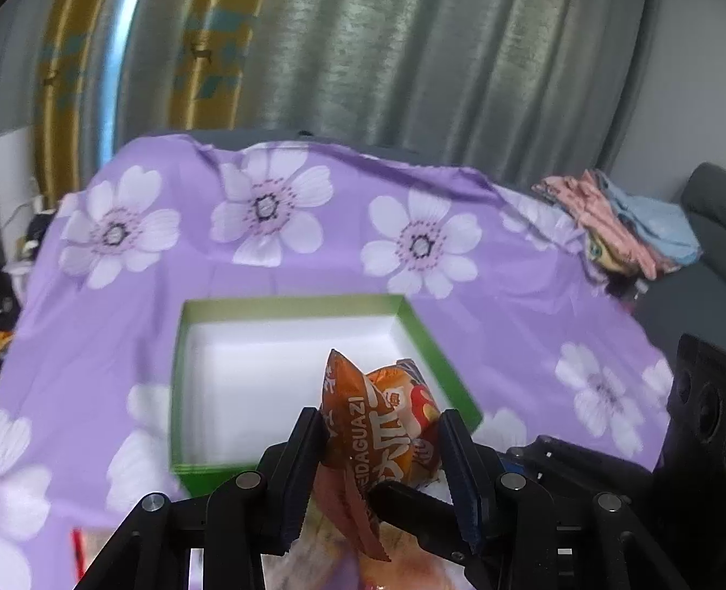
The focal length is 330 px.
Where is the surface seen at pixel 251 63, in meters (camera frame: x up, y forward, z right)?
(0.678, 0.758, -0.328)

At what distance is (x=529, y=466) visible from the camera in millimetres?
130

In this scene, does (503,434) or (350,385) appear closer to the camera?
(350,385)

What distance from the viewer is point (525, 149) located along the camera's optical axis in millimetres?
1080

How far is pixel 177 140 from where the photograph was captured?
50.9 centimetres

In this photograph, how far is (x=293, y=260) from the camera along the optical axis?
59.2 cm

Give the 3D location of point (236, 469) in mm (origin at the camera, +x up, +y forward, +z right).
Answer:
(-118, 198, -91)

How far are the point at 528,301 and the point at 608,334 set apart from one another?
0.253 m

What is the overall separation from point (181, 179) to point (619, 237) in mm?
943

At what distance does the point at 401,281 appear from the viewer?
0.594 m

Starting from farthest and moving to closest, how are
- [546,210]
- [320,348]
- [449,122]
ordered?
[449,122], [546,210], [320,348]

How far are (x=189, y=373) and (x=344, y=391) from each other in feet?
0.915

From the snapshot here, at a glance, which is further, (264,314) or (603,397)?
(603,397)

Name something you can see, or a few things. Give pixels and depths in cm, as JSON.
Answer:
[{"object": "green box", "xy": [191, 371], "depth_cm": 32.0}, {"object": "purple cloth", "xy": [287, 268], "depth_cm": 55.7}]

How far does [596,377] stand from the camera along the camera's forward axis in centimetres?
48.5

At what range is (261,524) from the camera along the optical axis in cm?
6.4

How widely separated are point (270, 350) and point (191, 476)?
0.687 feet

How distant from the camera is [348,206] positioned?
23.17 inches
